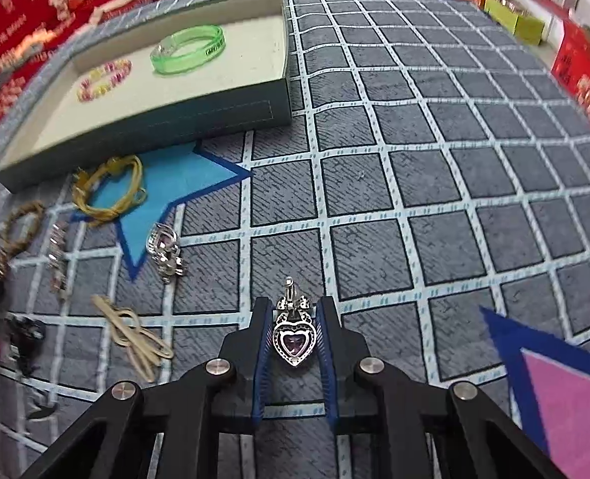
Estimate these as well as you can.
Along the camera's viewing axis, the spot at pixel (293,130) is 18.5 cm out.
From the lens, the spot at pixel (476,72) is about 19.8 cm away.
Between the spot at pixel (421,255) and the spot at pixel (76,201), the greater distance from the camera belongs to the spot at pixel (76,201).
From the viewpoint of this photo, the spot at pixel (413,232) is 14.3 cm away.
A straight line from the spot at pixel (58,201) to the spot at pixel (76,201) would be 4.4 cm long.
From the viewpoint of this photo, the spot at pixel (58,201) is 19.1 cm away.
